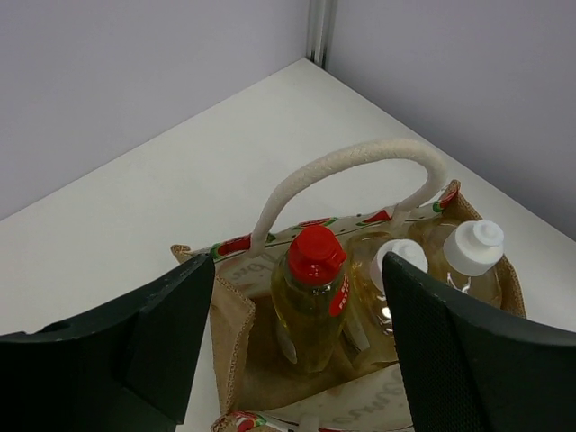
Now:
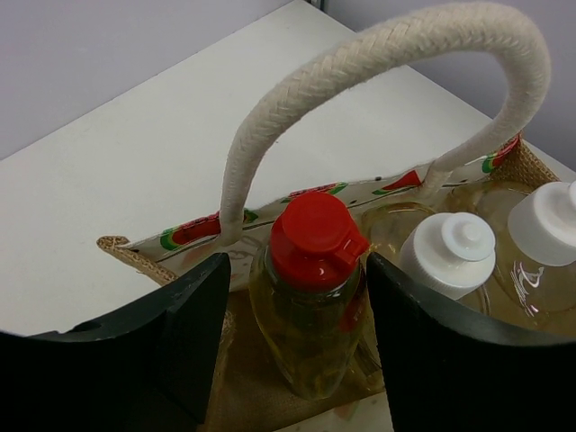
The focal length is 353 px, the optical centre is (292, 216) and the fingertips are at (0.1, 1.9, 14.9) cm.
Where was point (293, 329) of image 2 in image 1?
[300, 314]
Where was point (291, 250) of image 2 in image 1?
[301, 259]
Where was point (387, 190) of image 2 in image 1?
[366, 223]
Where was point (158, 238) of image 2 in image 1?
[209, 249]
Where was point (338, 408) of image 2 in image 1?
[330, 389]
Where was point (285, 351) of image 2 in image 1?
[294, 332]
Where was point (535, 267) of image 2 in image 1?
[463, 277]
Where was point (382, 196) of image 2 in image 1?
[363, 227]
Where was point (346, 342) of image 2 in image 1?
[334, 325]
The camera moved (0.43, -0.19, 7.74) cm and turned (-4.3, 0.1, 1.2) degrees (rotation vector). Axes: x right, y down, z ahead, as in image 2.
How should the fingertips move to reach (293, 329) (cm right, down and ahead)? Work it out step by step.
In image 1: (300, 314)
Lens distortion: small
Without the rotation = (300, 314) rotated by (4.3, -0.1, -1.2) degrees = (301, 286)
Parallax in y = 286 - 329 = -43 px
Pixels from centre = 286 - 216 = 70 px
Depth = (focal length · move down - pixels from centre · move ahead) / parallax = (353 · (-0.19) - 70 · 7.74) / (-43) = (-67.07 - 541.8) / (-43) = -608.87 / (-43) = 14.2 cm
Right of the camera = (x - centre x) · depth / focal length = (293 - 292) · 14.2 / 353 = 0.0 cm
Down from the camera = (y - centre y) · depth / focal length = (329 - 216) · 14.2 / 353 = 4.5 cm
Offset = (right, down, depth) - fingertips = (0.0, 4.5, 14.2) - (0.1, 1.9, 14.9) = (-0.1, 2.6, -0.7) cm
Would the fingertips close on that exact spot? maybe
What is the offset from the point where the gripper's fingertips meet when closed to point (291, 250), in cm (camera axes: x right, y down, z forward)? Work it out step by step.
In image 1: (301, 259)
Lens distortion: small
Without the rotation = (301, 259) rotated by (4.3, -0.1, -1.2) degrees = (301, 232)
Parallax in y = 232 - 250 = -18 px
Pixels from centre = 232 - 216 = 16 px
Depth = (focal length · move down - pixels from centre · move ahead) / parallax = (353 · (-0.19) - 16 · 7.74) / (-18) = (-67.07 - 123.84) / (-18) = -190.91 / (-18) = 10.6 cm
Right of the camera = (x - centre x) · depth / focal length = (291 - 292) · 10.6 / 353 = 0.0 cm
Down from the camera = (y - centre y) · depth / focal length = (250 - 216) · 10.6 / 353 = 1.0 cm
Offset = (right, down, depth) - fingertips = (0.0, 1.0, 10.6) - (0.1, 1.9, 14.9) = (-0.1, -0.9, -4.3) cm
Would the fingertips close on that exact spot? no
